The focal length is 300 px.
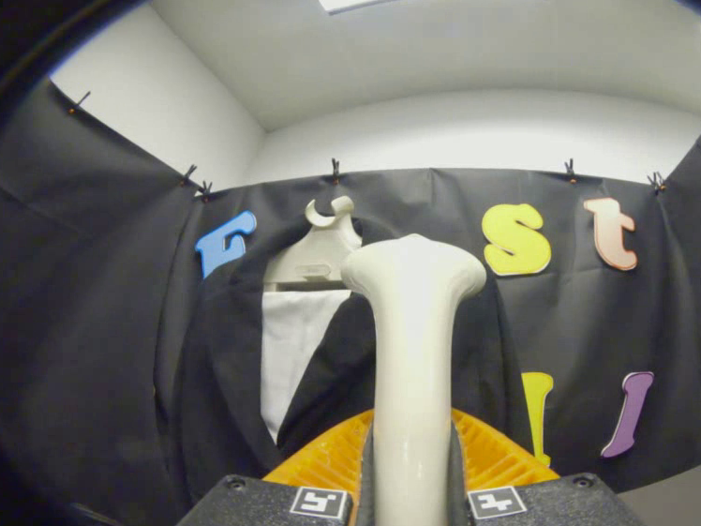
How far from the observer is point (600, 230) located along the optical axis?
63.2 cm

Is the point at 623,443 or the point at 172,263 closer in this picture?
the point at 623,443

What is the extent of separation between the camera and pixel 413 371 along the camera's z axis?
10.9 centimetres

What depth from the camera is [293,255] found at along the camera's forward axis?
0.391 m

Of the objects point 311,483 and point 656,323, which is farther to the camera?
point 656,323

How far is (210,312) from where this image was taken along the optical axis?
33.5cm

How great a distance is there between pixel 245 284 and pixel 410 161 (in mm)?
970

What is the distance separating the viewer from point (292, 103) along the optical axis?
178.8 cm

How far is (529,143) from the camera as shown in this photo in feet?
2.971

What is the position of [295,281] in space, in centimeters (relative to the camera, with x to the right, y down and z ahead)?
(-6.7, 2.5, 36.3)

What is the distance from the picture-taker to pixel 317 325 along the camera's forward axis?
31.0 centimetres

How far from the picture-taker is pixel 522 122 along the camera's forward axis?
3.233 feet

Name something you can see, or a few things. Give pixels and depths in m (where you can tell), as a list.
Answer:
- pale hanger (319, 252)
- dark jacket (220, 369): 0.282 m
- white shirt (290, 346): 0.307 m

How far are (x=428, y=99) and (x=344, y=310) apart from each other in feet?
5.104

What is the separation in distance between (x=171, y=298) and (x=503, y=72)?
1971 millimetres

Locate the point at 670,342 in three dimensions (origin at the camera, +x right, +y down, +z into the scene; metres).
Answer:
(0.827, 0.224, 0.417)

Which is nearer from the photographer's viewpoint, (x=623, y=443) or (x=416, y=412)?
(x=416, y=412)

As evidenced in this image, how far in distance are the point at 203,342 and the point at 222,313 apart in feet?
0.154
